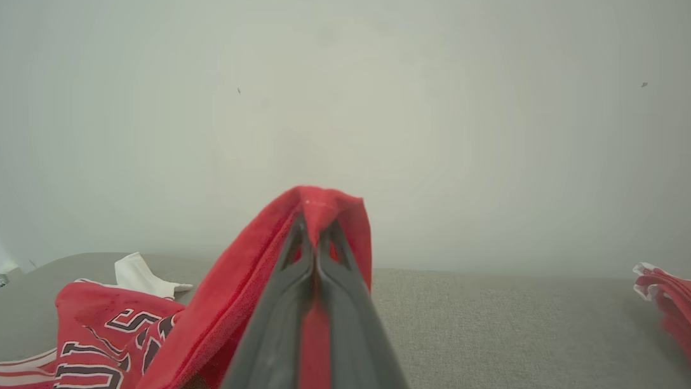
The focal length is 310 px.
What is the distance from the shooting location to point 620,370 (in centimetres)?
24.0

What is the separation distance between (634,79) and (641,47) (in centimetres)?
3.8

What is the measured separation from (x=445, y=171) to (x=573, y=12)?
250mm

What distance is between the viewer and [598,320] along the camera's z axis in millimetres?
296

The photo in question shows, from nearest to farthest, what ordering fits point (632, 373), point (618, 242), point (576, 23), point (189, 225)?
point (632, 373) → point (576, 23) → point (618, 242) → point (189, 225)

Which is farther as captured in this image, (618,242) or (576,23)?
(618,242)

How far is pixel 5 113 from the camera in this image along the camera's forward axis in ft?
2.290

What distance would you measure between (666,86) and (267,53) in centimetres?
55.3

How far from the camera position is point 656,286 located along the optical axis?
26.5 cm

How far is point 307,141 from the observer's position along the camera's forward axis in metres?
0.540

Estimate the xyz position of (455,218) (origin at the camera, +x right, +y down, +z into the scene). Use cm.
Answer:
(18.0, 4.1, 52.1)

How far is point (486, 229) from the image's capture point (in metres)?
0.515

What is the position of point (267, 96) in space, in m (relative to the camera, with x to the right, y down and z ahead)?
(-0.133, -0.164, 0.533)

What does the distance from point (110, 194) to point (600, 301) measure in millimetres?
894

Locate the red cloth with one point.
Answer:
(328, 207)

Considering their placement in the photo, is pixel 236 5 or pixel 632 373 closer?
pixel 632 373

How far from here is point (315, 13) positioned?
1.566 feet

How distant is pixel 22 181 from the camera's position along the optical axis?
75.5 centimetres
